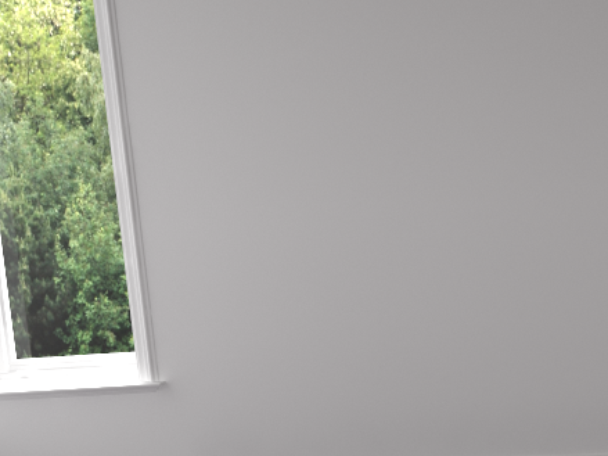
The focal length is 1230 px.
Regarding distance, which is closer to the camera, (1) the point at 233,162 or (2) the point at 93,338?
(1) the point at 233,162

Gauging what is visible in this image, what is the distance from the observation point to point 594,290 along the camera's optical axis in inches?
152

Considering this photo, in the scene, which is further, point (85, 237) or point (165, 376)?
point (85, 237)

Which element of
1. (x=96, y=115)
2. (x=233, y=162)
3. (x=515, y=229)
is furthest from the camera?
(x=96, y=115)

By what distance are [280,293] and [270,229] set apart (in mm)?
218

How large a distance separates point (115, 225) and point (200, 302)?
0.57 meters

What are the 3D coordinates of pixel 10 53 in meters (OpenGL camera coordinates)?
(-1.07, 0.64, -4.75)

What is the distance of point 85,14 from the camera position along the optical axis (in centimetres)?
464

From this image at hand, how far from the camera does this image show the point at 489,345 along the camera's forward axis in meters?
3.99

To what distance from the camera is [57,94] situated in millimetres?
4703

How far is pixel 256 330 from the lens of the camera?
4.24 m

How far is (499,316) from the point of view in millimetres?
3978

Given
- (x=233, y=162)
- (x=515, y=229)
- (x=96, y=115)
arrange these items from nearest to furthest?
(x=515, y=229)
(x=233, y=162)
(x=96, y=115)

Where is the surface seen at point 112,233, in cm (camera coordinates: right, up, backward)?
(-70, -2, -468)

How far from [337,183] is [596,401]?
3.66 feet

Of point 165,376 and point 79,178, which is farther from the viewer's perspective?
point 79,178

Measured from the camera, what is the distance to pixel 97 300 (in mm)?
4720

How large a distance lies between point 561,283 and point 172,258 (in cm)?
134

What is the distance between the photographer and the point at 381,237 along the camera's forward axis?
13.4ft

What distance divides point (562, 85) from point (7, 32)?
6.93ft

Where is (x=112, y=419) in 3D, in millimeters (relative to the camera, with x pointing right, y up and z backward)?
(-669, -678, -4434)

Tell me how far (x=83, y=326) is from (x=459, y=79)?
1.76m

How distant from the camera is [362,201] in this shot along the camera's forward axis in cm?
409
